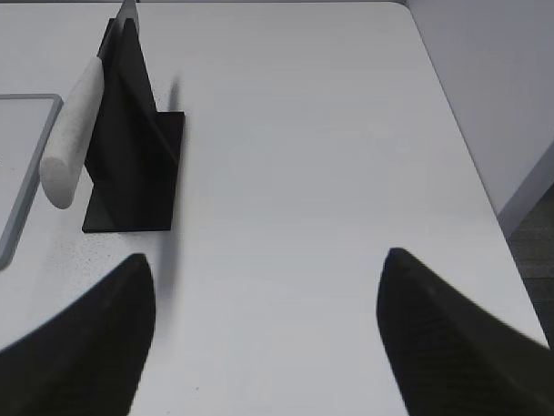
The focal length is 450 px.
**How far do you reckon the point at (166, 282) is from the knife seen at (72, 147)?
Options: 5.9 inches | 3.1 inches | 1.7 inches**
5.9 inches

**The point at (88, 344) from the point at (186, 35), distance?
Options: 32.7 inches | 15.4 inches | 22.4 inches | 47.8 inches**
22.4 inches

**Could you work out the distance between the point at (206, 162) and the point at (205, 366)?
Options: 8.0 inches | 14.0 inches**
8.0 inches

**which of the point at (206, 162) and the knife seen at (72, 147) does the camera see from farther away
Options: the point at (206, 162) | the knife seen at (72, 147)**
the point at (206, 162)

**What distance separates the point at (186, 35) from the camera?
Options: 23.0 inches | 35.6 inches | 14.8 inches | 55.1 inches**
23.0 inches

